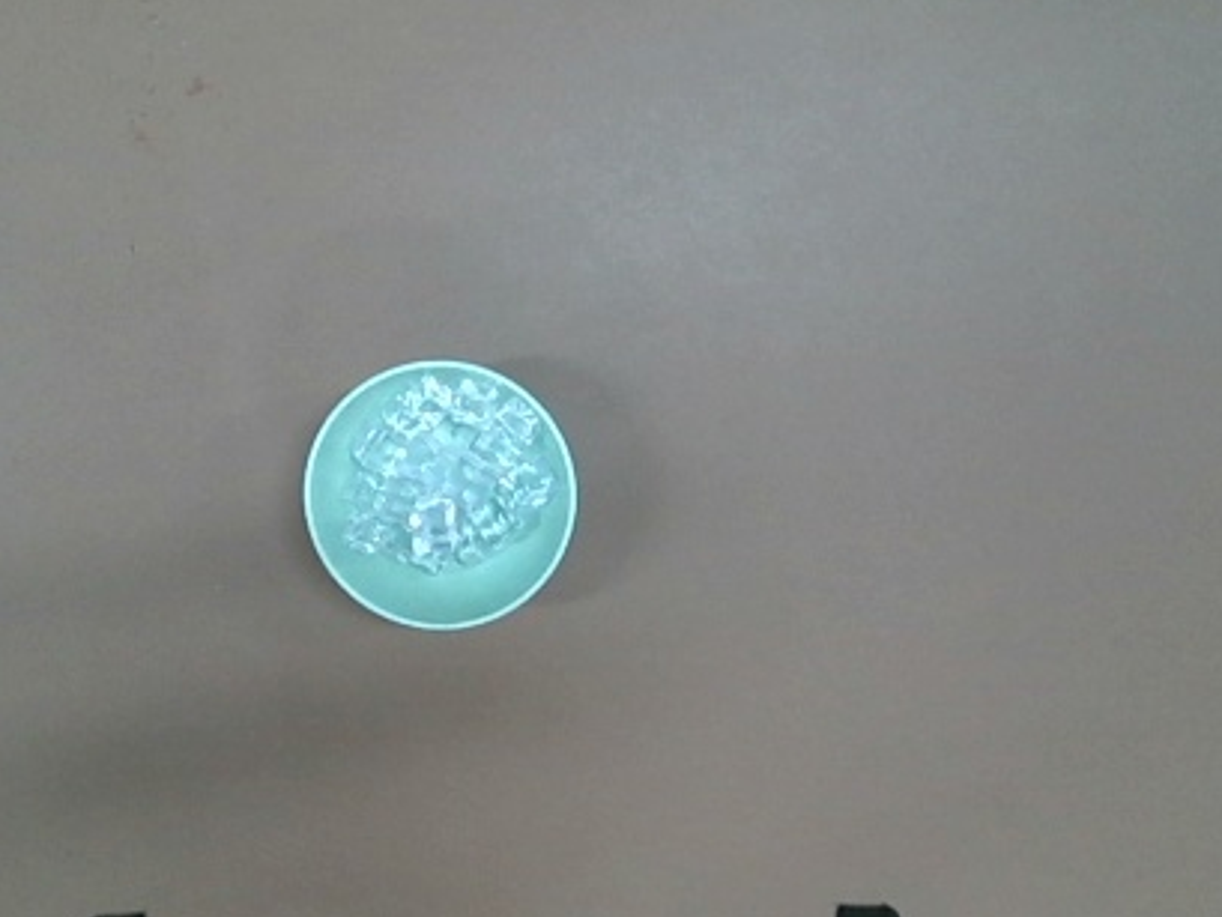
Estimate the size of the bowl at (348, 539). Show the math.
True size ~ 13.5 cm
Opposite edges: (345, 398), (537, 590)
Size in pixels = sqrt((537 - 345)**2 + (590 - 398)**2) = 272 px
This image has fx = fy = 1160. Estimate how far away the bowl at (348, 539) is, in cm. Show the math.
Distance = focal length * true size / size in pixels = 1160 * 13.5 / 272 = 57.6 cm
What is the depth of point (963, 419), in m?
0.620
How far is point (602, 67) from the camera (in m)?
0.590
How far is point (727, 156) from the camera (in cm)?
59.8
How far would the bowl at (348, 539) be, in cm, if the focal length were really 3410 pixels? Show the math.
Distance = focal length * true size / size in pixels = 3410 * 13.5 / 272 = 169.2 cm
